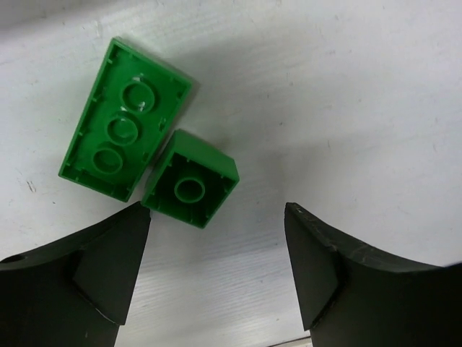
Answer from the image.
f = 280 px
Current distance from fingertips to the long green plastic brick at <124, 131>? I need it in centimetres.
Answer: Close to 6.0 cm.
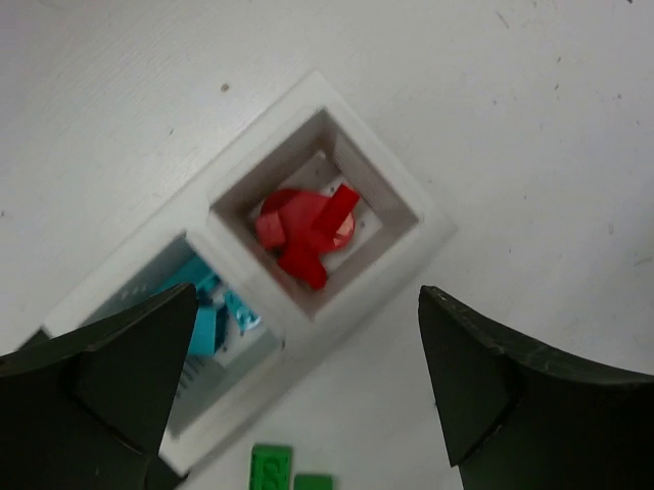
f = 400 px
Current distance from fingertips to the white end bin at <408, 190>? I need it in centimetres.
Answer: Close to 8.1 cm.
